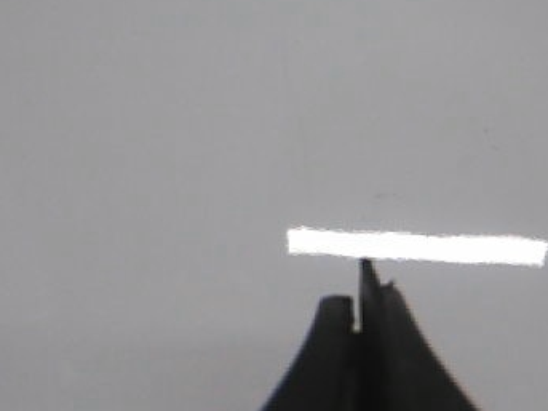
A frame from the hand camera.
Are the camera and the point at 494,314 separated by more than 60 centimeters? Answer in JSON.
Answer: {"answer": false}
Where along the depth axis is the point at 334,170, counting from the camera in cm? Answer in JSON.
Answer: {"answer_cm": 33.7}
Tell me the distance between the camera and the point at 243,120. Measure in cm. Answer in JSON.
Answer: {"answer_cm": 34.5}
